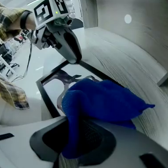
Operator: Tell me how far into the scene the spot at (x=58, y=61) sits, measured from the camera. Answer in a sentence.
Robot: The estimated depth of the spot at (x=58, y=61) from the camera is 23.6 centimetres.
Operator: Tell me how far into the scene the spot at (x=21, y=67) sits, measured from the camera. Answer in a sentence.
Robot: The estimated depth of the spot at (x=21, y=67) from the camera is 154.0 centimetres.
Operator: Tell me how far into the scene the spot at (x=91, y=136) sits, measured from the camera. Answer in a sentence.
Robot: The estimated depth of the spot at (x=91, y=136) from the camera is 7.0 centimetres.
